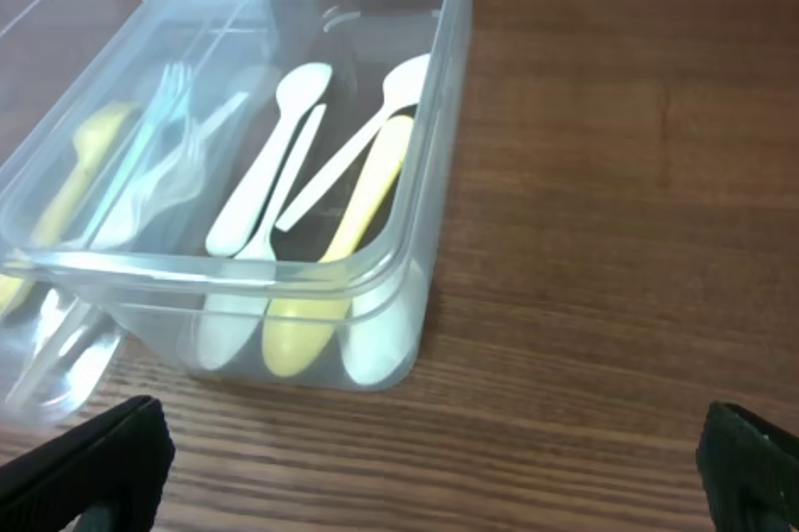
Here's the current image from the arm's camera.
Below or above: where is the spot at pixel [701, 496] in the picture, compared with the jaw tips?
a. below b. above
a. below
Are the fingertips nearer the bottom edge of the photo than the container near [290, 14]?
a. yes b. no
a. yes
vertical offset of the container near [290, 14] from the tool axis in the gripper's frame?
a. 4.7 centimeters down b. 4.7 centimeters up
b. 4.7 centimeters up
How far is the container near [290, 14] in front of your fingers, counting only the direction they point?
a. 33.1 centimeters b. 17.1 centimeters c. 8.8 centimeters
a. 33.1 centimeters
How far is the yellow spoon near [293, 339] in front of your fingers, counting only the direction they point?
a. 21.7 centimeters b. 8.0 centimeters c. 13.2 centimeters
b. 8.0 centimeters
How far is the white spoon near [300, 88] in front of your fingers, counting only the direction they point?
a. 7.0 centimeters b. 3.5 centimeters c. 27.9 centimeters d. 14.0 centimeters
c. 27.9 centimeters
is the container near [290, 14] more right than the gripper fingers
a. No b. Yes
a. No
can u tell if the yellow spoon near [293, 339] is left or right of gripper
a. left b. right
a. left
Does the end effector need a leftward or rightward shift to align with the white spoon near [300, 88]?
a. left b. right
a. left
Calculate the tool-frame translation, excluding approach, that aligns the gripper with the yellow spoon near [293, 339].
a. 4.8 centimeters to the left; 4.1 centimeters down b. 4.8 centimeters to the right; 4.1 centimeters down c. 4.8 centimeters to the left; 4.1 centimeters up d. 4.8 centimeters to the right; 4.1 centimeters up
a. 4.8 centimeters to the left; 4.1 centimeters down
